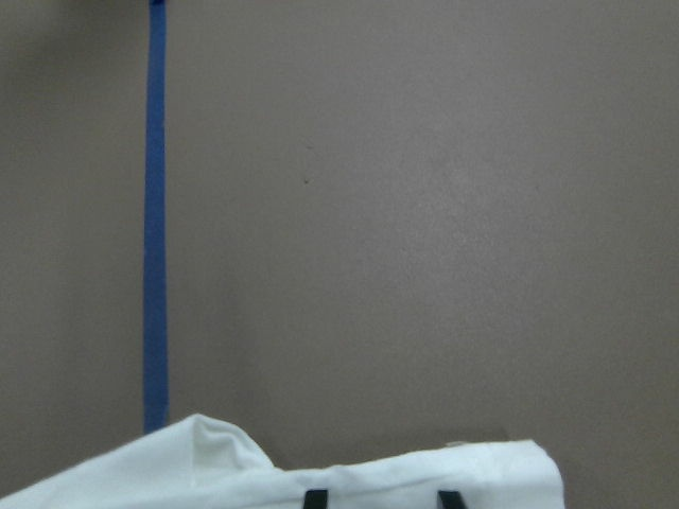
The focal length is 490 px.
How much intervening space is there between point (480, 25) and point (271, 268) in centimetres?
19.1

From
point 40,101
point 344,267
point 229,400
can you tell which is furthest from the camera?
point 40,101

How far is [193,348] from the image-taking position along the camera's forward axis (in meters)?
0.204

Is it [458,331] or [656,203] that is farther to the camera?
[656,203]

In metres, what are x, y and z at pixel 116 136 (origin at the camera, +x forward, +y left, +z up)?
(0.264, 0.121, 0.063)

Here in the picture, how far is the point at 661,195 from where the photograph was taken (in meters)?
0.224

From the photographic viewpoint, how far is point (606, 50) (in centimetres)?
27.0

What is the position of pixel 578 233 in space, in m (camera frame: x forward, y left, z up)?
(0.217, -0.105, 0.008)

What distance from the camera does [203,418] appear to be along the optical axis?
187 millimetres

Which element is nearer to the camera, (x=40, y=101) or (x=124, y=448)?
(x=124, y=448)

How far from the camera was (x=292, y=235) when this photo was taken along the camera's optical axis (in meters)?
0.227

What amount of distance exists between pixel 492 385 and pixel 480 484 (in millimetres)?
38

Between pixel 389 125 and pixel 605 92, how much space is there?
0.114 m

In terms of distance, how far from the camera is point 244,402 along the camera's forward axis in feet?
0.632

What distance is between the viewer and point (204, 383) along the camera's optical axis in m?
0.197

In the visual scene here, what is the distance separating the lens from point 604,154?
0.237 m

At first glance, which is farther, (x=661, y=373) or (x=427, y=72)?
(x=427, y=72)

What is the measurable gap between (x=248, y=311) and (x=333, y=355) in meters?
0.042

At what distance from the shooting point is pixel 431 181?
0.775 ft

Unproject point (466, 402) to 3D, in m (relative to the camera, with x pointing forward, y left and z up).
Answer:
(0.186, -0.048, -0.057)

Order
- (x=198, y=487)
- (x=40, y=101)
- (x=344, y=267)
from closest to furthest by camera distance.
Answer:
(x=198, y=487) < (x=344, y=267) < (x=40, y=101)

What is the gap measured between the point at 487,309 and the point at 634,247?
0.072 metres

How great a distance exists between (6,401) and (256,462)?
10.9 centimetres
